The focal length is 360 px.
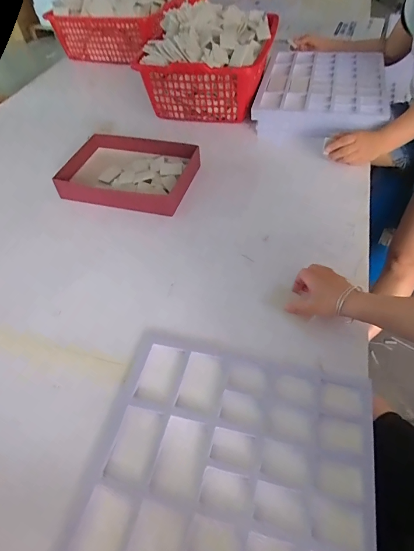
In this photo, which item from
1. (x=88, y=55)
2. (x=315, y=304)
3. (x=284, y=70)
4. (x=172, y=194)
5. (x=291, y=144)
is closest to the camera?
(x=315, y=304)

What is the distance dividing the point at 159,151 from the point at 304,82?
1.553 ft

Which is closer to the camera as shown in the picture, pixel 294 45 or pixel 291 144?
pixel 291 144

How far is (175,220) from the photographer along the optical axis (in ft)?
2.627

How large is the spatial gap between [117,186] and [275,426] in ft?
2.028

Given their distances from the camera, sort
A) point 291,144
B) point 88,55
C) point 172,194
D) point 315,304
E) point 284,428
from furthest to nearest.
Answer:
point 88,55
point 291,144
point 172,194
point 315,304
point 284,428

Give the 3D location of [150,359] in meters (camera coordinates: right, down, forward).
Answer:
(-0.088, 0.131, 0.570)

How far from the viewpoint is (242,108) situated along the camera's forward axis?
0.988m

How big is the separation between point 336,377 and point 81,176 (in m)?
0.728

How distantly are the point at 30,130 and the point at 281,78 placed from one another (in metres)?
0.704

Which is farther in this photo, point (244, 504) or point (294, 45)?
point (294, 45)

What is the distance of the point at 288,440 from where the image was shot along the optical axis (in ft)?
1.577

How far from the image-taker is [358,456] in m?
0.463

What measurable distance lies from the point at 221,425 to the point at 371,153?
2.373 feet

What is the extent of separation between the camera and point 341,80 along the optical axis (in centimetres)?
103.7

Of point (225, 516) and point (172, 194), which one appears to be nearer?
point (225, 516)

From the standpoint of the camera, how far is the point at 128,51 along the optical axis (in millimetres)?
1331

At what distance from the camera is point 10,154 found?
2.995 ft

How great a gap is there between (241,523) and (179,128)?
3.107ft

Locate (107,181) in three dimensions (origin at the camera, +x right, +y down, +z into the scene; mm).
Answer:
(-249, -236, 902)

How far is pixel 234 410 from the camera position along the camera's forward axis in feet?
1.681

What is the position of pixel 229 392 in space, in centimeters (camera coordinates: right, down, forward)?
(3.3, 17.0, 53.1)

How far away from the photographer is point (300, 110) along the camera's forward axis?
961 millimetres
